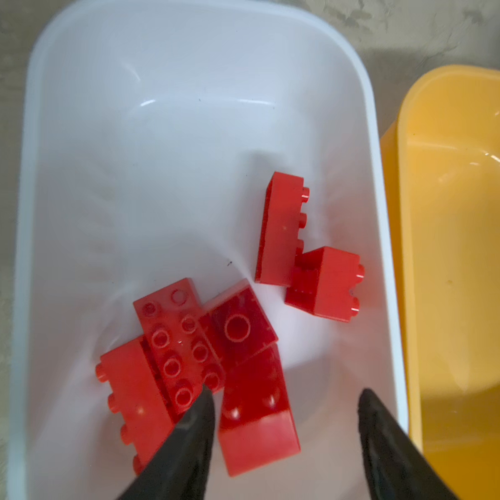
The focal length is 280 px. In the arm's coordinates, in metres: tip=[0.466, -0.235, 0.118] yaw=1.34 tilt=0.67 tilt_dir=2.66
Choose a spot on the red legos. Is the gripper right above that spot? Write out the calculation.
Red legos: at (179, 342)
Where the gripper would land: (262, 364)
Error right in the picture ≈ -0.044 m
Error up in the picture ≈ 0.010 m
Picture right, in the arm's axes = (cos(yaw), sin(yaw)) = (cos(1.34), sin(1.34)) = (0.229, 0.973)
Picture up, in the arm's axes = (-sin(yaw), cos(yaw)) = (-0.973, 0.229)
Move = error right · picture right + error up · picture up = -0.044 · (0.229, 0.973) + 0.010 · (-0.973, 0.229) = (-0.020, -0.041) m
Goal = tip + move = (0.466, -0.235) + (-0.020, -0.041) = (0.446, -0.276) m
Distance to move = √((-0.020)² + (-0.041)²) = 0.046 m
Lined up (within 0.02 m)? 0.046 ≥ 0.02, so no
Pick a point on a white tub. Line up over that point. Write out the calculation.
White tub: at (27, 181)
Where the gripper would land: (262, 364)
Error right in the picture ≈ -0.101 m
Error up in the picture ≈ 0.077 m
Picture right, in the arm's axes = (cos(yaw), sin(yaw)) = (cos(1.34), sin(1.34)) = (0.229, 0.973)
Picture up, in the arm's axes = (-sin(yaw), cos(yaw)) = (-0.973, 0.229)
Move = error right · picture right + error up · picture up = -0.101 · (0.229, 0.973) + 0.077 · (-0.973, 0.229) = (-0.098, -0.081) m
Goal = tip + move = (0.466, -0.235) + (-0.098, -0.081) = (0.368, -0.316) m
Distance to move = √((-0.098)² + (-0.081)²) = 0.127 m
Lined up before moving (within 0.02 m)? 0.127 ≥ 0.02, so no
